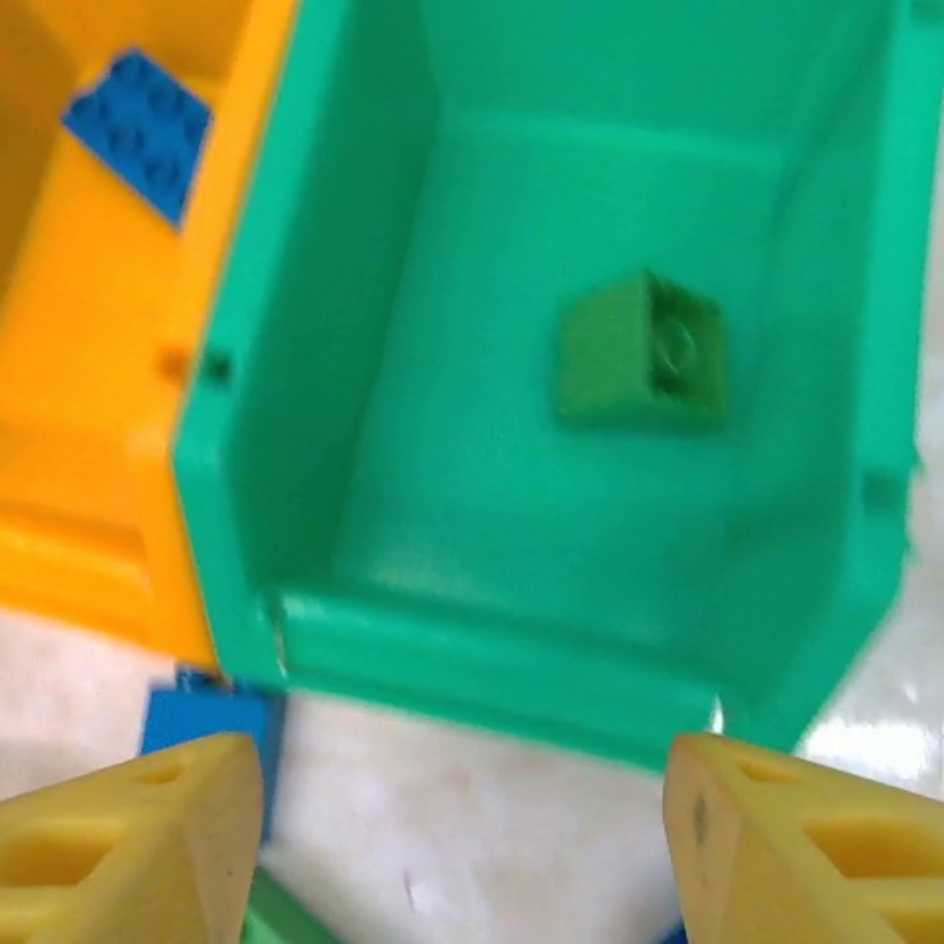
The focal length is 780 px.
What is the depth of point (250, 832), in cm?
8.9
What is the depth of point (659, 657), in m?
0.168
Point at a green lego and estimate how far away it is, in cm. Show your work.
Location: (644, 343)
Edges: (641, 272), (641, 423)
Size in the image = 423 - 272 = 151 px
Real size ≈ 3.6 cm
Depth = focal length * real size / size in the image = 780 * 3.6 / 151 = 18.6 cm
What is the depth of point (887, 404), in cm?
12.3
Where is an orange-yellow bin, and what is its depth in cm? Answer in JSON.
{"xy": [18, 305], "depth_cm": 23.2}
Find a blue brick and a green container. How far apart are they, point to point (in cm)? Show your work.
Blue brick: pixel (140, 122), depth ≈ 21.8 cm
Green container: pixel (415, 541), depth ≈ 20.3 cm
Offset in the image plane ≈ 14.2 cm
Depth offset = 21.8 - 20.3 = 1.5 cm
Straight-line distance = sqrt(offset in the image plane^2 + depth offset^2) = sqrt(14.2^2 + 1.5^2) = 14.3 cm
